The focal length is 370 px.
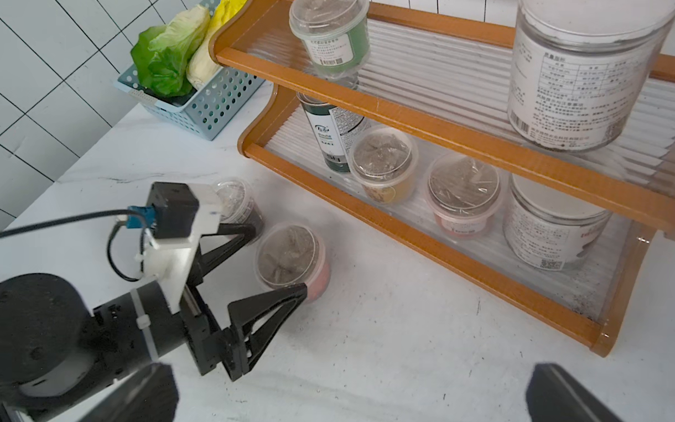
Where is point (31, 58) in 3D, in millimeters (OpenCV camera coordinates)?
(-521, -245, 630)

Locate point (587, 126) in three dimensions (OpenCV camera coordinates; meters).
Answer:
(0.171, -0.054, 0.243)

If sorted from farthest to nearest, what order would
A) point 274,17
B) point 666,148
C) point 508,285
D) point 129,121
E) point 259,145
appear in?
point 129,121 → point 259,145 → point 274,17 → point 508,285 → point 666,148

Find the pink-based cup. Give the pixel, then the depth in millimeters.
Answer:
(290, 256), 408 millimeters

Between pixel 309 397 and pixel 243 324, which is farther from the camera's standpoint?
pixel 309 397

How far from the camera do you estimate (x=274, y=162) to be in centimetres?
54.0

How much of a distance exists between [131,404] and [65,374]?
0.234 meters

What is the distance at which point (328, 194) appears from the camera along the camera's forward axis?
0.488 m

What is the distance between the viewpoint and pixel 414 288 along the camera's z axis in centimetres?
41.6

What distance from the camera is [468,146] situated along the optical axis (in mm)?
293

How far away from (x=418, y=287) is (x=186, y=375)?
0.275m

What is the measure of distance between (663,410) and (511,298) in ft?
0.436

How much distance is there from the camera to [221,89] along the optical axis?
1.964ft

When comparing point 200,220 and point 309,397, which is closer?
point 200,220

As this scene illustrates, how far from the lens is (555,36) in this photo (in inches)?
7.93

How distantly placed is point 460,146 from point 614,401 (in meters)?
0.241

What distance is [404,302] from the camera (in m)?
0.411

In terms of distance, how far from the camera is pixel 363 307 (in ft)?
1.382
